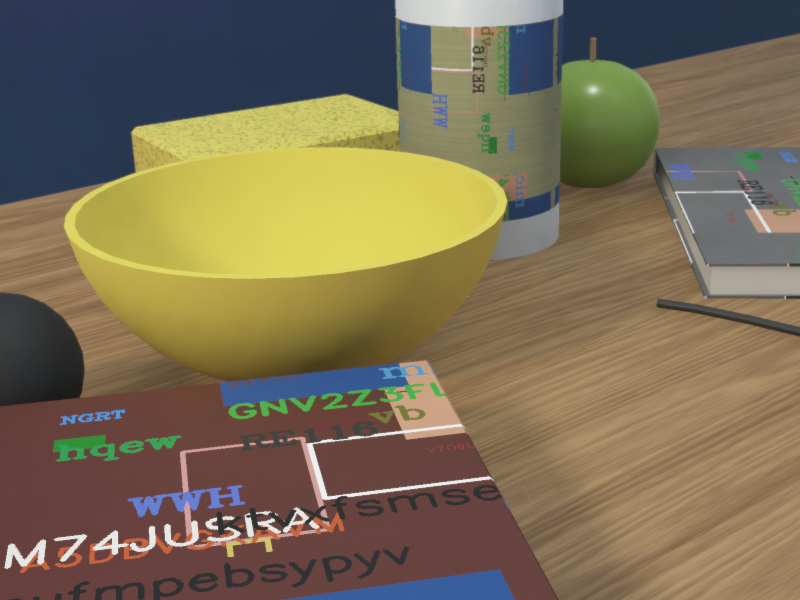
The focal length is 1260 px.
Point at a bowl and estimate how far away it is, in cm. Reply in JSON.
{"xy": [286, 235], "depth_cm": 44.2}
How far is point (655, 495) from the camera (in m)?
0.311
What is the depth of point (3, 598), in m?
0.234
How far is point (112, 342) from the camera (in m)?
0.411
